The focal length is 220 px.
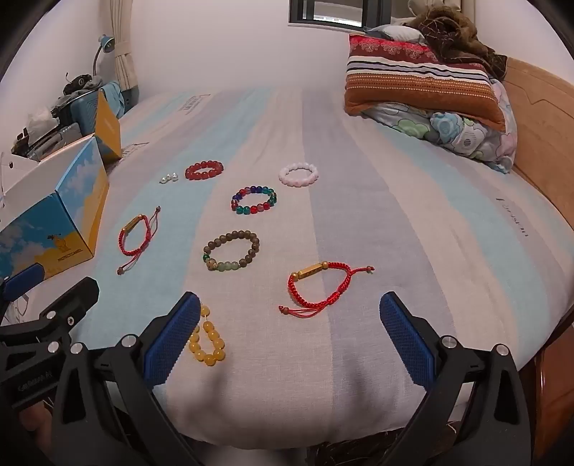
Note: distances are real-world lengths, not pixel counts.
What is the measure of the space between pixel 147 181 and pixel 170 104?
82.6 cm

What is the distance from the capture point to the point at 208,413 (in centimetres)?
12.5

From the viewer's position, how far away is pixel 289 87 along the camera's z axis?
0.998 m

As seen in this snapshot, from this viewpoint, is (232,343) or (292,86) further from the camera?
(292,86)

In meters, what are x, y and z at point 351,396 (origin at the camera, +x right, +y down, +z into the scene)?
(0.049, 0.135, 0.142)

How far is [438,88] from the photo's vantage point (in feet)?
1.729

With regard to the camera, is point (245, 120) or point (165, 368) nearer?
point (165, 368)

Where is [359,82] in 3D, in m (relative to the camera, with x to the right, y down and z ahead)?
(0.259, -0.590, 0.683)

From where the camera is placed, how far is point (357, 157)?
46.2 cm

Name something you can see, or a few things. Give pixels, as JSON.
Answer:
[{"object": "multicolour bead bracelet", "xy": [253, 200]}, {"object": "brown bead bracelet", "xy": [231, 256]}, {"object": "red bead bracelet", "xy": [203, 169]}, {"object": "yellow bead bracelet", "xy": [209, 341]}, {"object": "pink-white bead bracelet", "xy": [299, 174]}]

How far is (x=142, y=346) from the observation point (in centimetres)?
6.0

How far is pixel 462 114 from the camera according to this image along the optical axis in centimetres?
53.0

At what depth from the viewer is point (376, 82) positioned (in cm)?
64.9

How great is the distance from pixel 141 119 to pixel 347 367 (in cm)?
115.0

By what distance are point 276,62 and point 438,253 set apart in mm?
1209

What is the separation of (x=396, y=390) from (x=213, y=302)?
19.2cm

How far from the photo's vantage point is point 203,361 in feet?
0.520

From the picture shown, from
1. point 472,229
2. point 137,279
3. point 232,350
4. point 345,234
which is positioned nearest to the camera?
point 232,350
